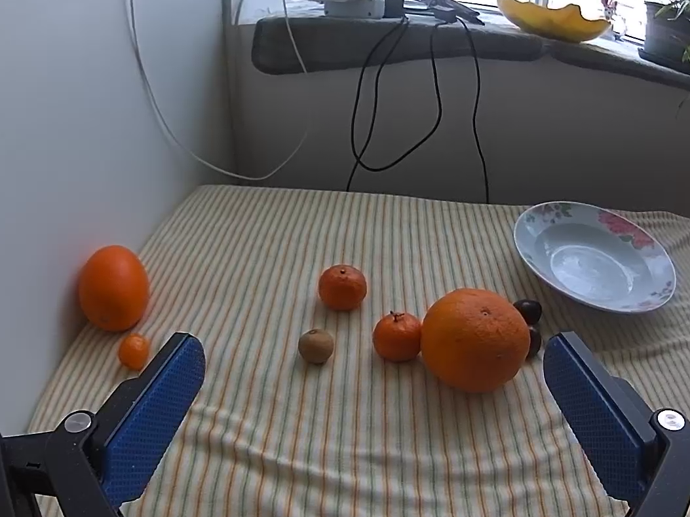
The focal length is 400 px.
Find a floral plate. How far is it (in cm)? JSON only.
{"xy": [580, 248], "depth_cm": 39.6}
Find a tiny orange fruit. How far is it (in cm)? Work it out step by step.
Location: (341, 286)
Edge pixels: (318, 287), (367, 287)
Size in the image = 367 - 318 = 49 px
True size ≈ 3.9 cm
Depth = focal length × true size / size in the image = 400 × 3.9 / 49 = 31.8 cm
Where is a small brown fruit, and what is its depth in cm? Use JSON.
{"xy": [315, 343], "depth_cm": 27.0}
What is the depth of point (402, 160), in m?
0.606
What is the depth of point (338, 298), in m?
0.316
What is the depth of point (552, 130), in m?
0.570
